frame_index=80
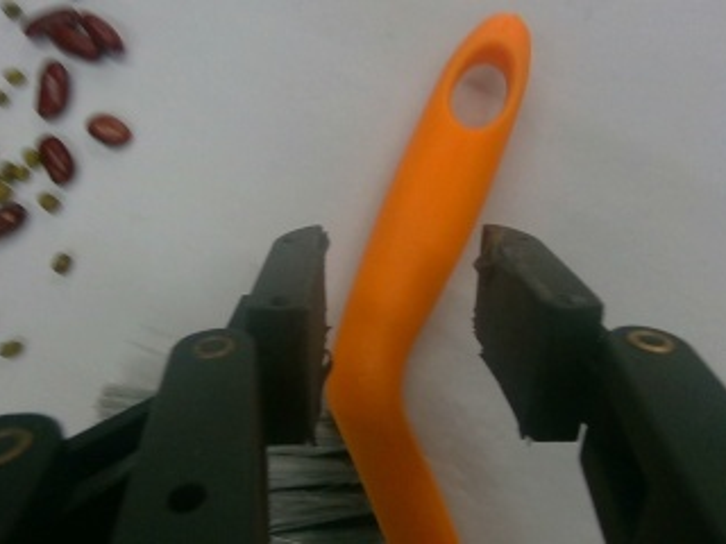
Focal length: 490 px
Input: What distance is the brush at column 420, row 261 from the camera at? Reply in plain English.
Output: It's about 12.4 cm away.
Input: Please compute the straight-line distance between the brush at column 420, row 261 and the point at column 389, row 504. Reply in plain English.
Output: Somewhere around 5.8 cm.
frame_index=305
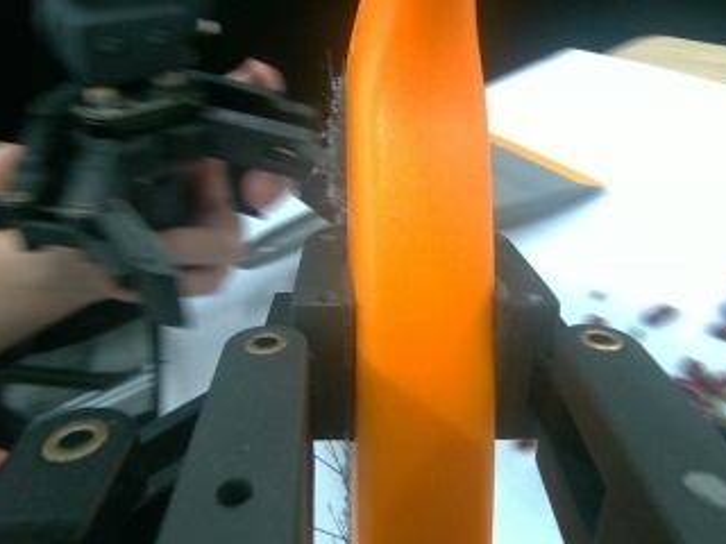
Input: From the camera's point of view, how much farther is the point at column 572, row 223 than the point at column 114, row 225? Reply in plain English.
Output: I'd say 17.4 cm.
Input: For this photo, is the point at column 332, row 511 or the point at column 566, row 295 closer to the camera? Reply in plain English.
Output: The point at column 332, row 511, by the look of it.
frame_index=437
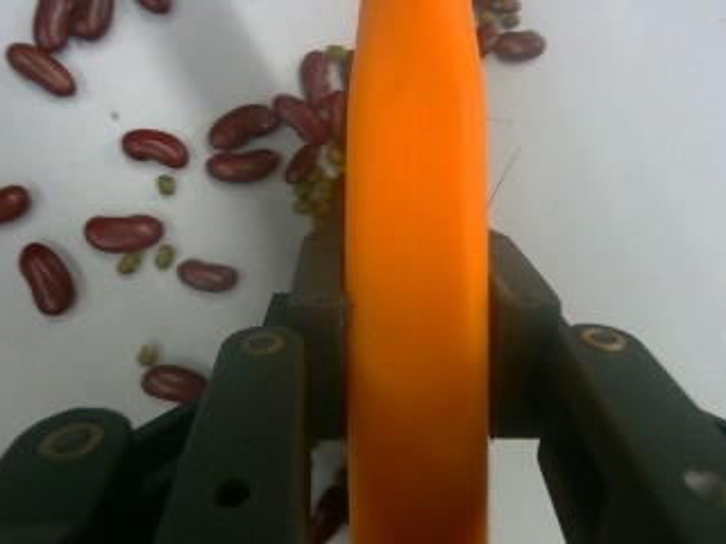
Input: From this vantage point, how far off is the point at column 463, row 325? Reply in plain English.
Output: 6.2 cm from the camera.
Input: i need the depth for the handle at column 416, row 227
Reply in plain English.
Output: 6.2 cm or so.
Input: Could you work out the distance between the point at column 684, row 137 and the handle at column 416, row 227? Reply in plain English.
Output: They're about 15.8 cm apart.
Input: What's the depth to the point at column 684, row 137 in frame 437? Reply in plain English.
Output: The depth is 17.1 cm.
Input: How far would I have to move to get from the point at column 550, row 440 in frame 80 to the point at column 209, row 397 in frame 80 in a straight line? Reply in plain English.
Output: They're about 5.3 cm apart.
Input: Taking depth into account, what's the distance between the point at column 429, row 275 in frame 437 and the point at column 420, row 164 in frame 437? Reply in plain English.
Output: About 1.4 cm.
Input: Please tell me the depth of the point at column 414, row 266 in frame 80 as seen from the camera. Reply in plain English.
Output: I'd say 12.4 cm.
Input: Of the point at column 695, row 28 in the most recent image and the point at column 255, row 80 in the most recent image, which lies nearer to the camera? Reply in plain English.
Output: The point at column 255, row 80 in the most recent image is in front.
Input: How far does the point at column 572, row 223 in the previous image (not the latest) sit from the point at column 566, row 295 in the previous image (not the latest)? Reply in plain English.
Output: Somewhere around 7.0 cm.
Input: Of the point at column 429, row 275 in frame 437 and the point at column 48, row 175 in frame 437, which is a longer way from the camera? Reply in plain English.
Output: It would be the point at column 48, row 175 in frame 437.
